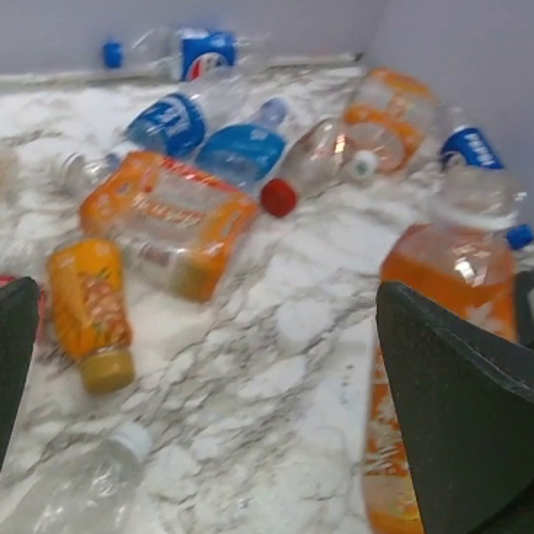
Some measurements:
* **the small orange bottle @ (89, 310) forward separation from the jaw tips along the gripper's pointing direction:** 139 mm
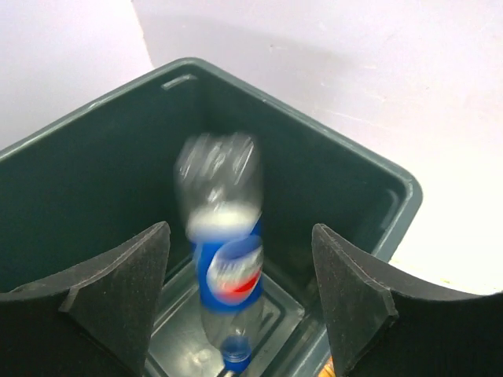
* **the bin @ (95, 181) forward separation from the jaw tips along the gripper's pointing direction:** 125 mm
